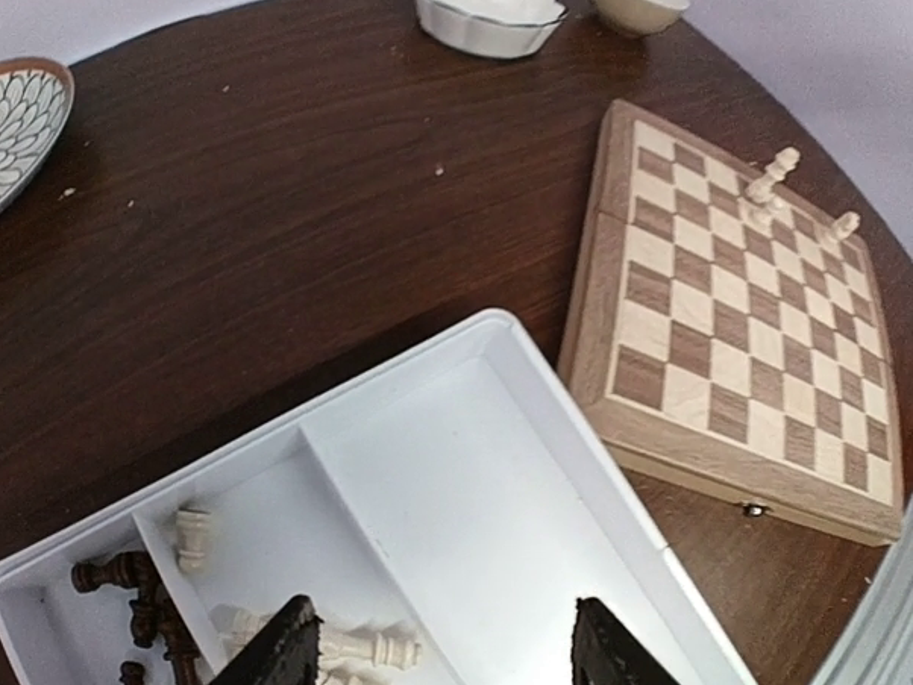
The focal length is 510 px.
how much do we shift the wrist sideways to center the fingers on the patterned bowl at (x=18, y=144)
Use mm.
314 millimeters to the left

Is the target, the square checked wooden chessboard at (x=725, y=361), left or right of where the fingers are?
right

How much further along its pointing direction must the tool tip go to reach the level of the white two-compartment tray at (x=443, y=500), in mm?
approx. 119 millimeters

